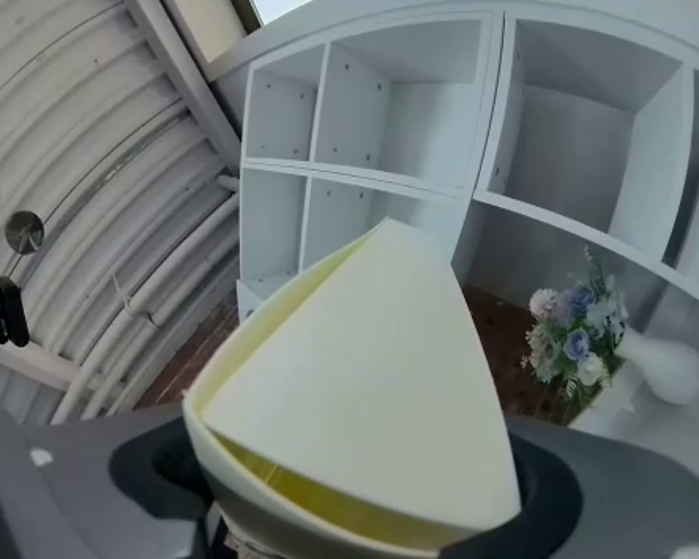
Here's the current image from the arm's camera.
the spot at (355,209) distance from lens = 624mm
the spot at (128,337) depth from viewpoint = 1034mm
d(the spot at (150,139), the spot at (128,337)) = 1174mm
